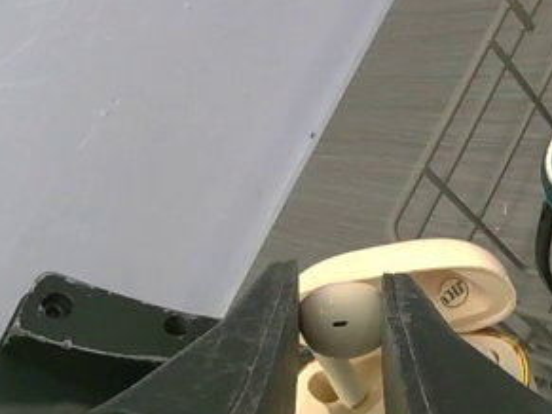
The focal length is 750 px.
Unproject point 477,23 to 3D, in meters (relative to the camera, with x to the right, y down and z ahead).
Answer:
(0.185, -0.169, 0.669)

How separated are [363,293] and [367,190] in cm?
50.8

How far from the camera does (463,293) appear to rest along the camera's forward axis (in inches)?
6.02

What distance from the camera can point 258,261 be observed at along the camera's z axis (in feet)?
2.302

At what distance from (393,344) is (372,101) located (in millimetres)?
617

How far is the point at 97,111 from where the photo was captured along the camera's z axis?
2.218 ft

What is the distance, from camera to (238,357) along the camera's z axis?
99 millimetres

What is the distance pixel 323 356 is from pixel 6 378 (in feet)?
0.288

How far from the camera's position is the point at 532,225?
51.5cm

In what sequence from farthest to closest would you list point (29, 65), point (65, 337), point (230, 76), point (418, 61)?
point (230, 76) > point (418, 61) > point (29, 65) > point (65, 337)

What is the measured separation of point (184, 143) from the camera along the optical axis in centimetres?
73.4

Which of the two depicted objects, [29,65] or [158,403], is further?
[29,65]

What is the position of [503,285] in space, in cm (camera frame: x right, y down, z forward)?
(4.7, 1.6, 14.8)

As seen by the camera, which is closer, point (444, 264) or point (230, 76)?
point (444, 264)

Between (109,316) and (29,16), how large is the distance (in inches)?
19.53

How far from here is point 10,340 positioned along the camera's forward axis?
19.2 cm

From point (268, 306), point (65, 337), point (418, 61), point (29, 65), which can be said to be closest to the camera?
point (268, 306)

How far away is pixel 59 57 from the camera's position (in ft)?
2.129

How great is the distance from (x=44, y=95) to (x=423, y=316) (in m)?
0.582

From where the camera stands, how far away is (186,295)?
75.6cm

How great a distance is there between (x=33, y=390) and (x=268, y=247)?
511mm

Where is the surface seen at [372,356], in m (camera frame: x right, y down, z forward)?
(0.020, 0.031, 0.153)

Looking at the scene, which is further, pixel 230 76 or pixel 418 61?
pixel 230 76
